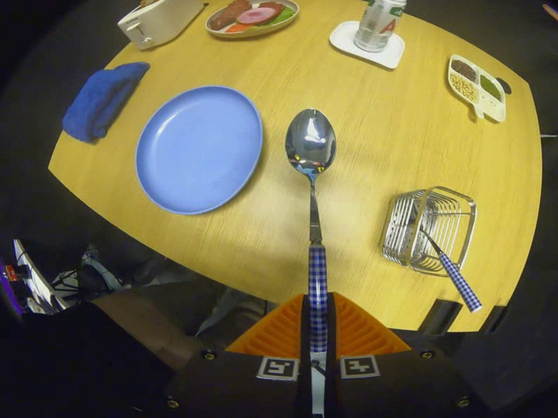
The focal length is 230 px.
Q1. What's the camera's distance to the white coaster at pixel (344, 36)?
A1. 302mm or so.

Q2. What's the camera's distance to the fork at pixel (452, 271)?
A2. 171mm or so.

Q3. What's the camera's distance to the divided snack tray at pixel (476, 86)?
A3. 247mm or so.

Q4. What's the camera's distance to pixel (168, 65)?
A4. 350mm or so.

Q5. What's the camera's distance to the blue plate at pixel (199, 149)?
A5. 317mm or so.

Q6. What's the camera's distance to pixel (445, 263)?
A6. 184mm or so.

